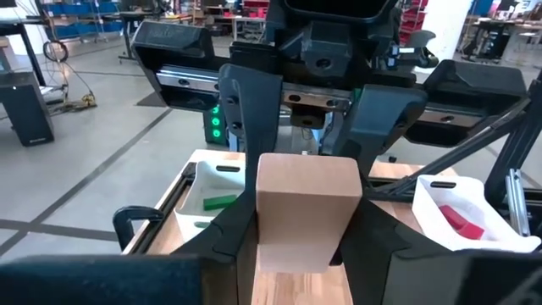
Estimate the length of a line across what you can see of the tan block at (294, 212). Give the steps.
True size ≈ 2.9 cm
Opposite edges: (258, 211), (351, 216)
Size in pixels = √((351 − 258)² + (216 − 211)²) = 93 px
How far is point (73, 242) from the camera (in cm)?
164.7
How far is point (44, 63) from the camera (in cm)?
421.9
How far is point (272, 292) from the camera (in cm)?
44.5
